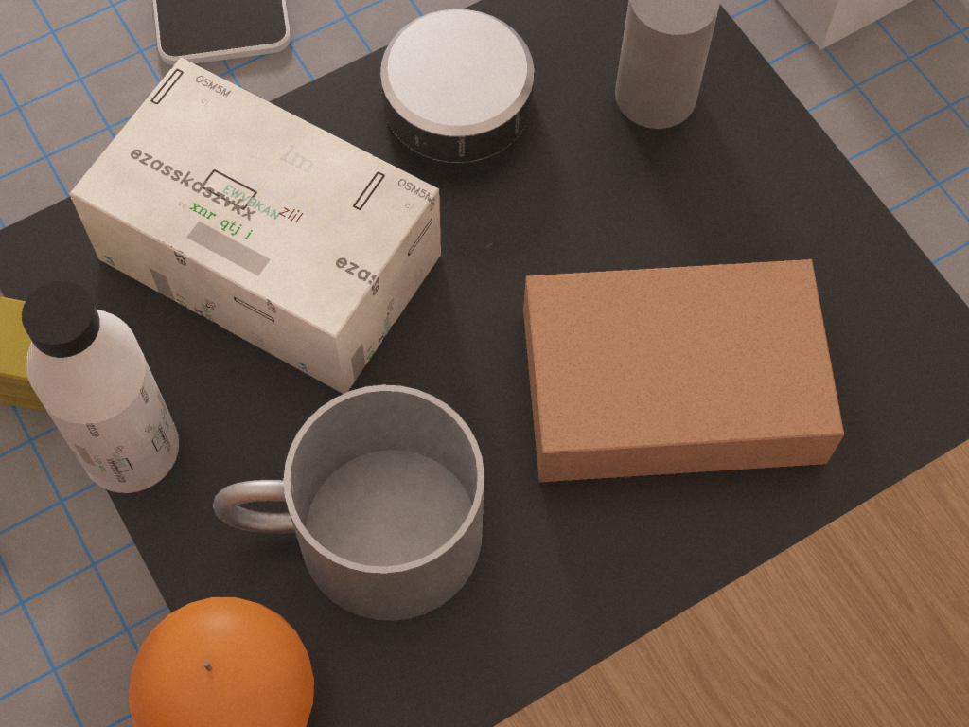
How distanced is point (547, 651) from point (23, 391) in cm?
29.2

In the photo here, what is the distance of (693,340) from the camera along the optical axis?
30.03 inches

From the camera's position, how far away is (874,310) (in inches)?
32.18

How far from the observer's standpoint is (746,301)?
2.534 feet

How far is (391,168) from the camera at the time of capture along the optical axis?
77.0cm

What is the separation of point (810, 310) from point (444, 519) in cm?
21.3

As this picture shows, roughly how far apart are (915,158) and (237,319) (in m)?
0.389

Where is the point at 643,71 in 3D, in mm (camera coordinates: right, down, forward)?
(86, -158, 822)

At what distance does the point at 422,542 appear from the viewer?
755 millimetres

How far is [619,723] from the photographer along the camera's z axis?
61.94 inches

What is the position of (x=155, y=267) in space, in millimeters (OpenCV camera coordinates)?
(-170, -50, 785)

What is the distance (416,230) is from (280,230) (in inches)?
2.68

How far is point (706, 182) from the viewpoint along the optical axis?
2.788 feet

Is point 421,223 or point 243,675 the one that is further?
point 421,223

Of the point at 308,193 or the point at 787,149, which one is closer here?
the point at 308,193

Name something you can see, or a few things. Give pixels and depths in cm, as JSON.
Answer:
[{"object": "bottle", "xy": [97, 389], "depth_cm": 66.7}]

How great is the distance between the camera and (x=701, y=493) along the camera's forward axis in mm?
772

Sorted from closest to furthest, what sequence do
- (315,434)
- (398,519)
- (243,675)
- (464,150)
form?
(243,675), (315,434), (398,519), (464,150)
